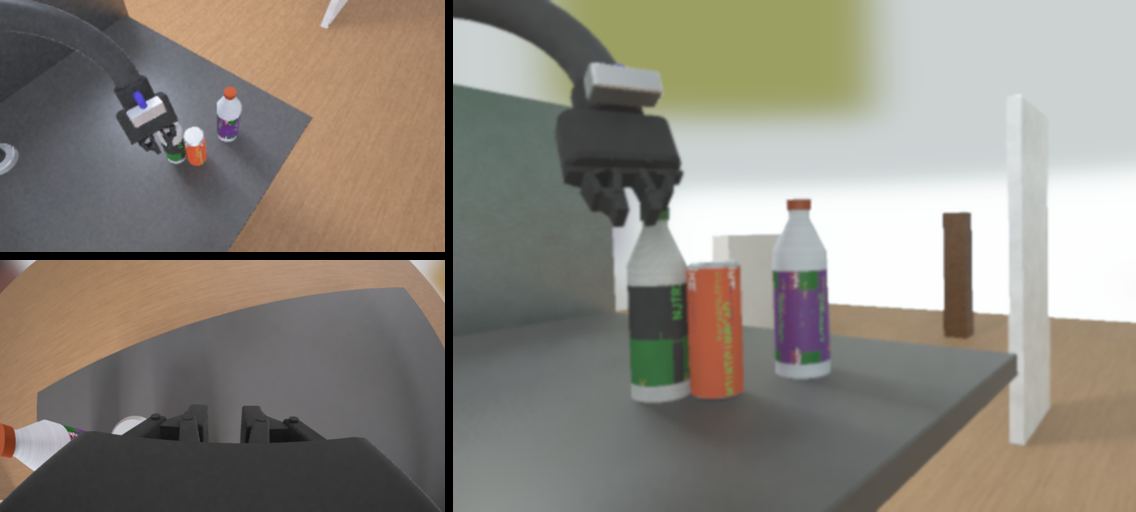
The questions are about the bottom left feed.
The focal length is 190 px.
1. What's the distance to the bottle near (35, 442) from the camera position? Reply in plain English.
The bottle near (35, 442) sits about 112 mm away.
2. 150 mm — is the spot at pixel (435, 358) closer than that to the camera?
No
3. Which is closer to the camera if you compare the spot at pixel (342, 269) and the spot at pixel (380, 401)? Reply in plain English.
The closer one is the spot at pixel (380, 401).
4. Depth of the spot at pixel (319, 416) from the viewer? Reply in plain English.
280 mm or so.
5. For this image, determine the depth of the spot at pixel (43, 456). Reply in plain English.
I'd say 116 mm.
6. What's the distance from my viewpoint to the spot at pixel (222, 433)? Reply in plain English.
The spot at pixel (222, 433) sits about 276 mm away.
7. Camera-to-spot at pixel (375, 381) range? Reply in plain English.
The camera is 298 mm from the spot at pixel (375, 381).
